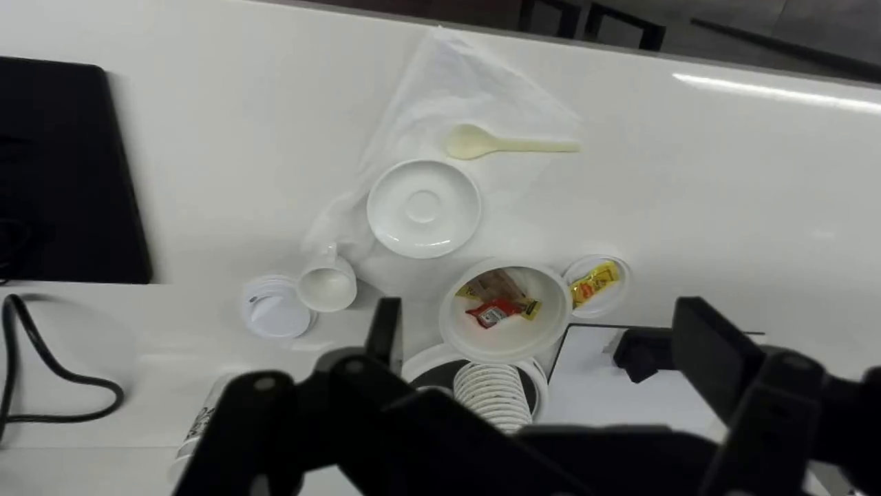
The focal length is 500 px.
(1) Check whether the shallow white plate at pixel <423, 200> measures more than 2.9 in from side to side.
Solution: Yes
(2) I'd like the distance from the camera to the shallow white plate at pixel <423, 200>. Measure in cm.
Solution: Around 53.5 cm.
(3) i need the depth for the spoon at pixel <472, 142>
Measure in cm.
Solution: Approximately 50.8 cm.
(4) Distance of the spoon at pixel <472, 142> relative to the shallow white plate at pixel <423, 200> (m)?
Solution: Straight line: 0.080 m.
